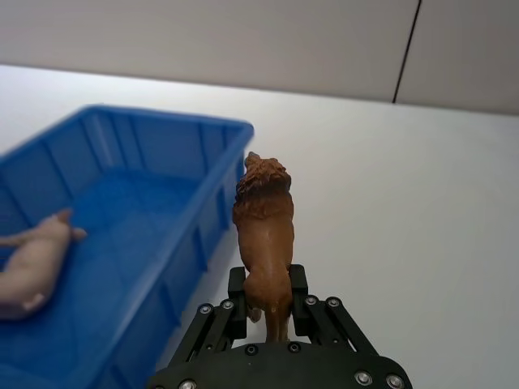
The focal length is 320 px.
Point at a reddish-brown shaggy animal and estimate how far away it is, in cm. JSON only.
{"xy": [263, 206], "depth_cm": 16.7}
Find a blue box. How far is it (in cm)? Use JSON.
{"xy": [147, 178], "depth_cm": 33.8}
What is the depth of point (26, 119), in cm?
45.9
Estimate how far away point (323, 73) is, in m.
0.503
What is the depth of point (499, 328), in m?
0.210
